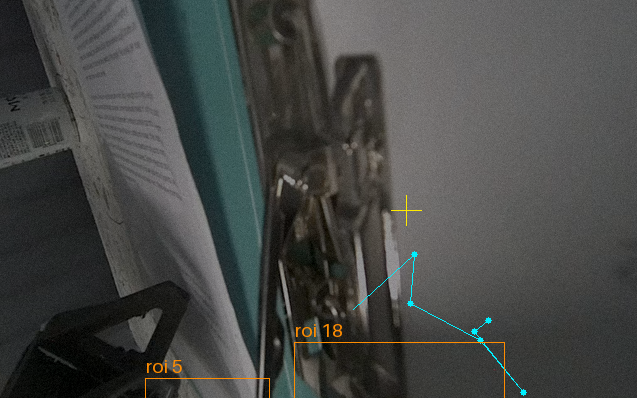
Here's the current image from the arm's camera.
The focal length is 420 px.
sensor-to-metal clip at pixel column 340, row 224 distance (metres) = 0.076
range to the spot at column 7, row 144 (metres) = 0.345
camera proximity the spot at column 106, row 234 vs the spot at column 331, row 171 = spot at column 331, row 171
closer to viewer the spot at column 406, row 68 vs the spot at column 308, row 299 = spot at column 406, row 68
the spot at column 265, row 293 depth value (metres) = 0.089
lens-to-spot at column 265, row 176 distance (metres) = 0.082
